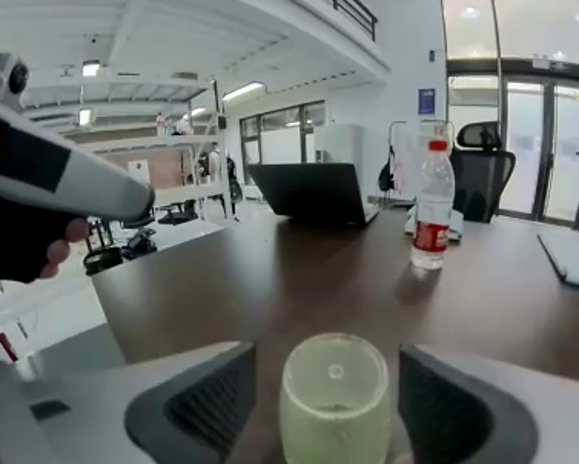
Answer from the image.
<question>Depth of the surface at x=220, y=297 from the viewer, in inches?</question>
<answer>It's about 13.9 in away.</answer>
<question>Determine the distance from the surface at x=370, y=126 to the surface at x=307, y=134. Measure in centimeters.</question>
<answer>153.5 cm</answer>
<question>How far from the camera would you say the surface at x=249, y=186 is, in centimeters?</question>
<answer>Close to 570.7 cm.</answer>
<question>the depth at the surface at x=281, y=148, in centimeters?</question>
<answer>Looks like 537.5 cm.</answer>
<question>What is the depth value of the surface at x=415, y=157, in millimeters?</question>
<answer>About 3073 mm.</answer>
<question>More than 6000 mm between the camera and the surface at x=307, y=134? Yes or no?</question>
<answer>no</answer>
